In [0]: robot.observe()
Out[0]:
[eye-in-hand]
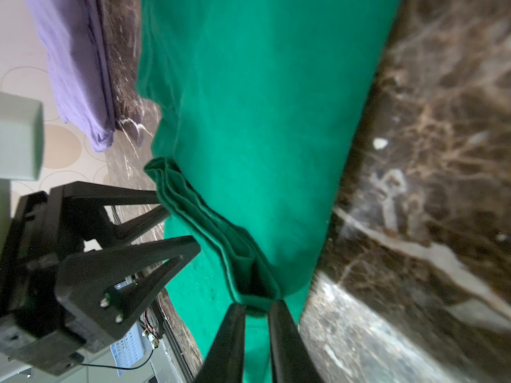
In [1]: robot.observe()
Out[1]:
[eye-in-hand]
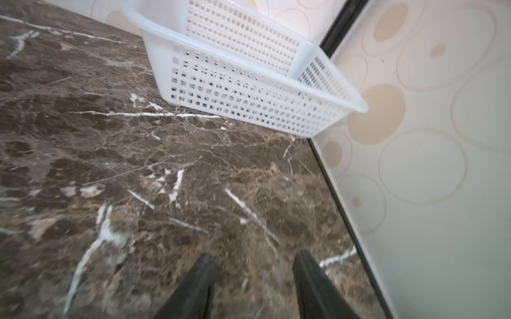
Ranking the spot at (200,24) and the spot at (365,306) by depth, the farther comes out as the spot at (200,24).
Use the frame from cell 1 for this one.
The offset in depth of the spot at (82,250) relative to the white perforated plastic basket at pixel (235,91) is -108 mm.
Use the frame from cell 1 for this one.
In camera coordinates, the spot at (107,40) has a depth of 292 mm.
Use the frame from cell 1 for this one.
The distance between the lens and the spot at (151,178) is 187 mm.
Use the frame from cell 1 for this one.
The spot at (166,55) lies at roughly 192 mm from the camera.
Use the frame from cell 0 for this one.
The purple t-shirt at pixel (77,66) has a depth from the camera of 292 mm.
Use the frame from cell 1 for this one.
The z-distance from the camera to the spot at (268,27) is 399 mm.
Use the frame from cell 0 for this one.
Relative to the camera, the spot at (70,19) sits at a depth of 274 mm.
